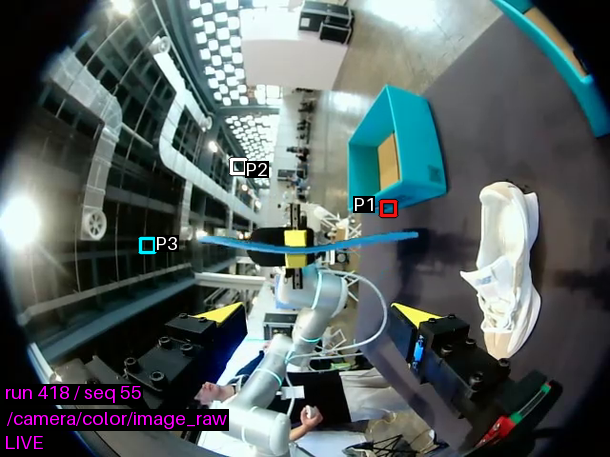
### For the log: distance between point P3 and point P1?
Around 6.20 m.

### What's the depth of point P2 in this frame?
Estimated at 8.15 m.

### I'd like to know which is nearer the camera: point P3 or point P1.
Point P1 is nearer the lens.

